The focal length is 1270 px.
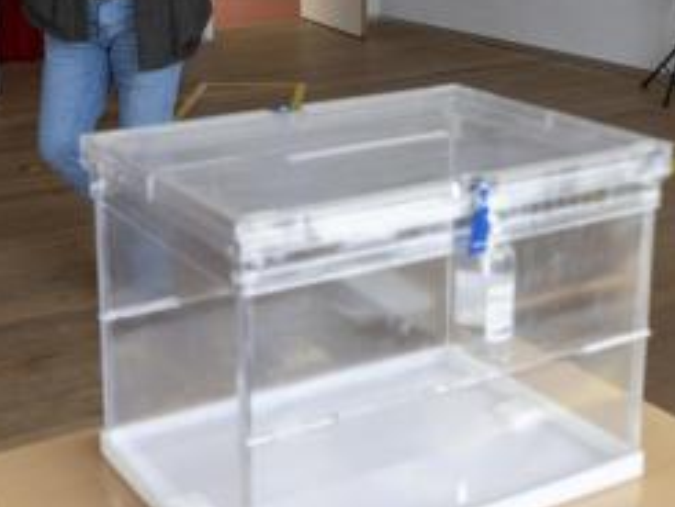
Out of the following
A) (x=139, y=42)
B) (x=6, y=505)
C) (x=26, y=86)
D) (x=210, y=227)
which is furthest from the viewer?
(x=26, y=86)

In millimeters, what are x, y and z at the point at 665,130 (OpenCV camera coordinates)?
(1398, -532, 5616)

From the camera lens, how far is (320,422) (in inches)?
43.9

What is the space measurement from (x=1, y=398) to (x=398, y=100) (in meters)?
1.81

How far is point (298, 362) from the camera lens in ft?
3.61

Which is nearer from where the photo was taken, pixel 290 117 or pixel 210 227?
pixel 210 227

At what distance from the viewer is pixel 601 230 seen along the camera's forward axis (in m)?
1.21

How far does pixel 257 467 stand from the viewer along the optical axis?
106 centimetres

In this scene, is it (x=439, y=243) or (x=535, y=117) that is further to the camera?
(x=535, y=117)

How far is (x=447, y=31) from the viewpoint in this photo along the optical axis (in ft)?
26.0

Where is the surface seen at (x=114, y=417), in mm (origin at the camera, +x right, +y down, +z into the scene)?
(-221, 162, 1254)

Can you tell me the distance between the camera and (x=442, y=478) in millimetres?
1136

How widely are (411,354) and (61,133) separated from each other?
6.55 ft

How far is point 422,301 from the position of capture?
3.92 feet

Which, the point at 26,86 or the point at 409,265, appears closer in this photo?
the point at 409,265

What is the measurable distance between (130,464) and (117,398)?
0.28 feet

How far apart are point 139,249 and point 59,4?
185 cm

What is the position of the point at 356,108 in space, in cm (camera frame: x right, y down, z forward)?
(2, -16, 138)

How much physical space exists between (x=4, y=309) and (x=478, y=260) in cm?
255

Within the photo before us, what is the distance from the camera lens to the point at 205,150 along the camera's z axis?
4.00 ft

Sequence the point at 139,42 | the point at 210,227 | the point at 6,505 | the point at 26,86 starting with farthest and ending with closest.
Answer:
1. the point at 26,86
2. the point at 139,42
3. the point at 6,505
4. the point at 210,227

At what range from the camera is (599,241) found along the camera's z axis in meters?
1.21

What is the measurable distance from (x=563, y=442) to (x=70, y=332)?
228cm
